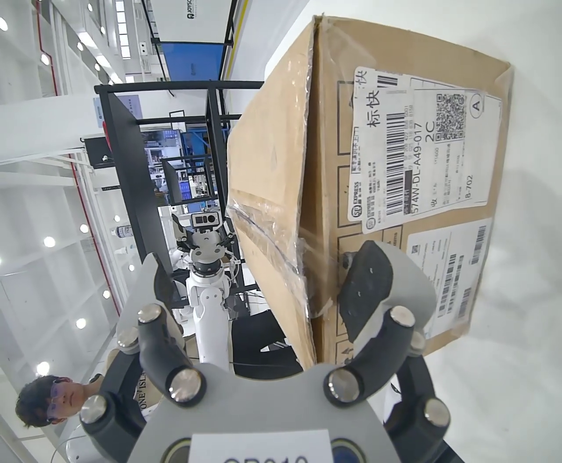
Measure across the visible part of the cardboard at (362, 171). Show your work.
Physical size ≈ 14.0 cm
Edge pixels: (268, 77), (422, 231)
Size in pixels = √((422 - 268)² + (231 - 77)²) = 218 px
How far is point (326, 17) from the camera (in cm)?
8.2
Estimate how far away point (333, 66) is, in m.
0.088
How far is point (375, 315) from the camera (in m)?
0.072
